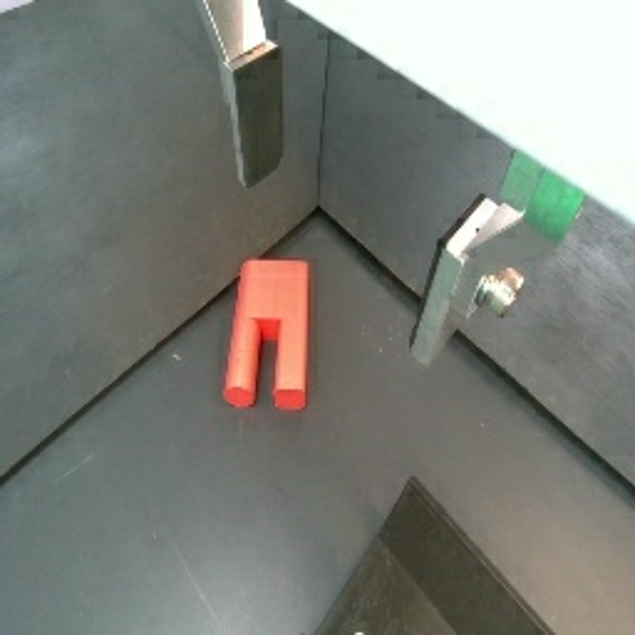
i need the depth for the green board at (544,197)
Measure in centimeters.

It's roughly 9.0cm from the lens.

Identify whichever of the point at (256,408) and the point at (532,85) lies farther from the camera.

The point at (256,408) is further.

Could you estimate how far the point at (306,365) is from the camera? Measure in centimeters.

About 30.9cm.

